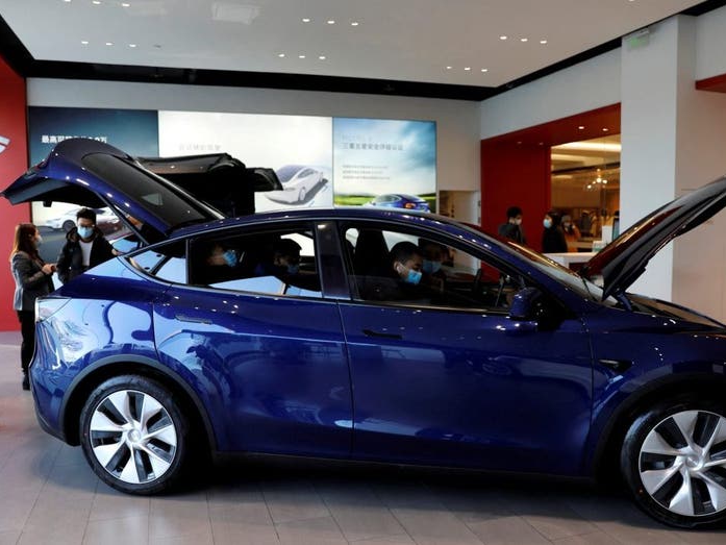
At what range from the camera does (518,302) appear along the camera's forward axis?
8.79ft

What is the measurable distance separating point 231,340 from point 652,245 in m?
1.97

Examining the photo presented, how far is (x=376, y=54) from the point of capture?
901 cm

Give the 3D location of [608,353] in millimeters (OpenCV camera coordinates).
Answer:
(1055, 349, 2720)

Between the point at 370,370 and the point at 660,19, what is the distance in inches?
266

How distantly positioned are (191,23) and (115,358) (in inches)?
223

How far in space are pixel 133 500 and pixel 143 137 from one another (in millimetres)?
8508

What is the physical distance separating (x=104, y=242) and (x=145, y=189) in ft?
7.54

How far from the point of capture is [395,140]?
467 inches

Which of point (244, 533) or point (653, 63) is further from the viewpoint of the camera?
point (653, 63)

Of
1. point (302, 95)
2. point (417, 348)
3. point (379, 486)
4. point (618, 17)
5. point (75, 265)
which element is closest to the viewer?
point (417, 348)

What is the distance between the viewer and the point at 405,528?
9.35 ft

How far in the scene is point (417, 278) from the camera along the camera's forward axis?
2955mm

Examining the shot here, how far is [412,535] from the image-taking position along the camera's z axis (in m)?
2.79

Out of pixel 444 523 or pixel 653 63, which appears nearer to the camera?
pixel 444 523

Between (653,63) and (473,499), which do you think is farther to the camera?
(653,63)

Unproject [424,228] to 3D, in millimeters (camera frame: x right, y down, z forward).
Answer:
(289, -205, 3002)

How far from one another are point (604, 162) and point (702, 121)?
585cm

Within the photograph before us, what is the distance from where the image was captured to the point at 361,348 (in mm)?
2869

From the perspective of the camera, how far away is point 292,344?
116 inches

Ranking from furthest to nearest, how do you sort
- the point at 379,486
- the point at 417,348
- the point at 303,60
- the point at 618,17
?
the point at 303,60 > the point at 618,17 > the point at 379,486 > the point at 417,348

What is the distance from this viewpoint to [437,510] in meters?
3.03

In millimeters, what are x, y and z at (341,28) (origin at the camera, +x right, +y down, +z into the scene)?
(-263, -2968, 7821)
